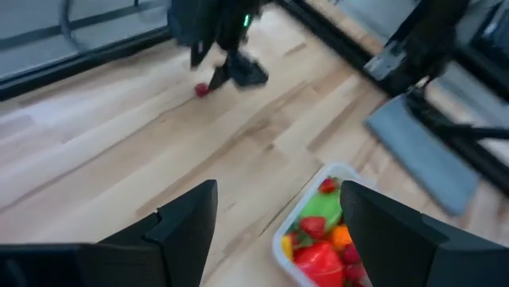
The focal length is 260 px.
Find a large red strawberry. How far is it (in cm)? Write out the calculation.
Position in the image: (312, 224)
Edges: (311, 236), (313, 216)
Span in the image = √((313 − 311)² + (236 − 216)²) = 20 px
True span ≈ 2.5 cm
Depth = focal length × true span / span in the image = 260 × 2.5 / 20 = 32.5 cm
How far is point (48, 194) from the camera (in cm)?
29.8
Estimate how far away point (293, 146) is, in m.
0.441
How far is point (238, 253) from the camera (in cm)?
33.0
